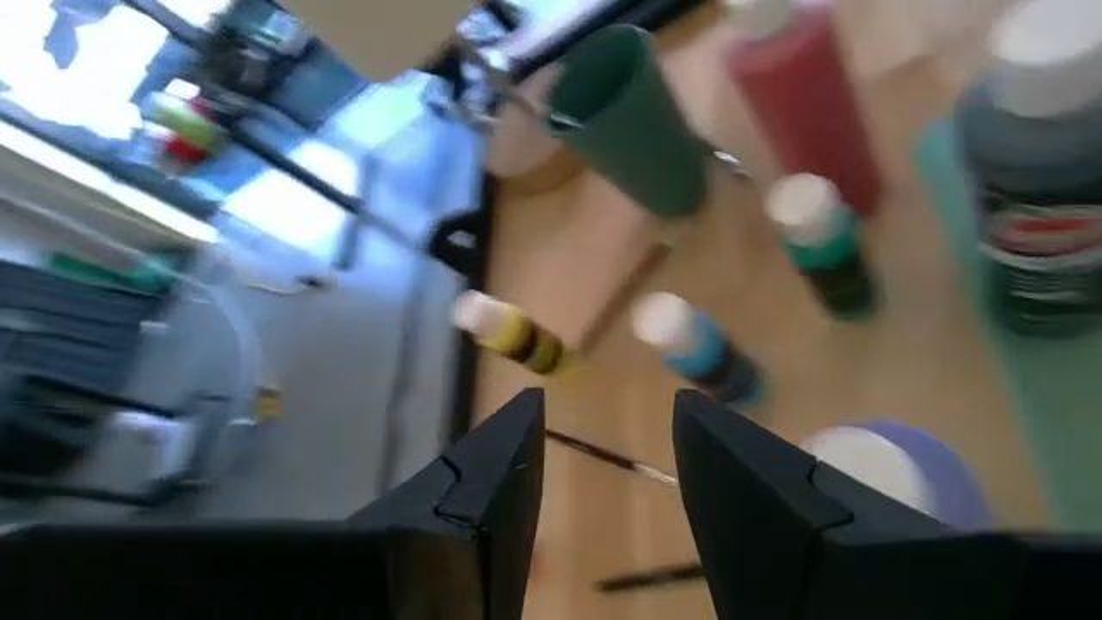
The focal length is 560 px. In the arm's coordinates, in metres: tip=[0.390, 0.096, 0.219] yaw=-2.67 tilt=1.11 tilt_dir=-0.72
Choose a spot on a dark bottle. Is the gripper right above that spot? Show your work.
Dark bottle: pixel (810, 212)
Where the gripper would land: (870, 587)
Offset right in the picture ≈ 0.040 m (measured in the arm's xy plane; from this camera angle, the point appears left of the landing spot)
Offset up in the picture ≈ 0.133 m
Picture right, in the arm's axes = (cos(yaw), sin(yaw)) = (cos(-2.67), sin(-2.67)) = (-0.891, -0.454)
Picture up, in the arm's axes = (-sin(yaw), cos(yaw)) = (0.454, -0.891)
Move = offset right × picture right + offset up × picture up = 0.040 × (-0.891, -0.454) + 0.133 × (0.454, -0.891) = (0.025, -0.137) m
Target = tip + move = (0.390, 0.096) + (0.025, -0.137) = (0.415, -0.041) m
Distance to move = √(0.025² + (-0.137)²) = 0.139 m
Lined up (within 0.02 m)? 0.139 ≥ 0.02, so no
